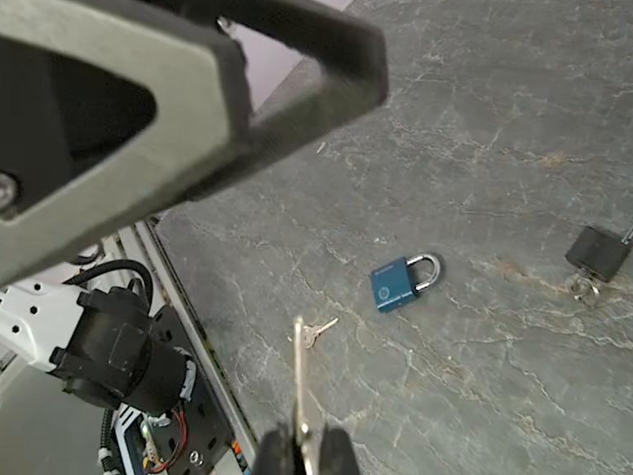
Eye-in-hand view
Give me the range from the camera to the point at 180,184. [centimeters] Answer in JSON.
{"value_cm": 9.2}
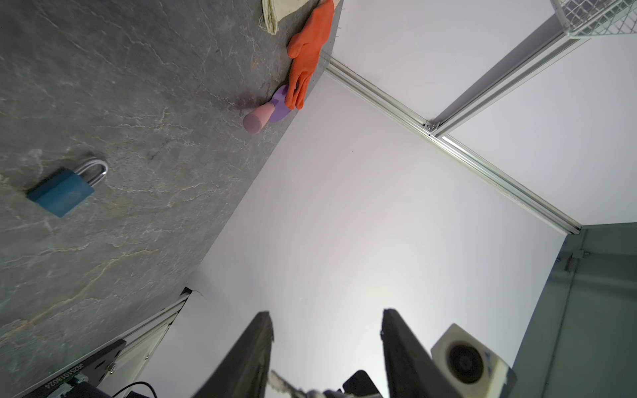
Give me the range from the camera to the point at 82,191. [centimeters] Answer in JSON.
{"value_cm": 15.4}
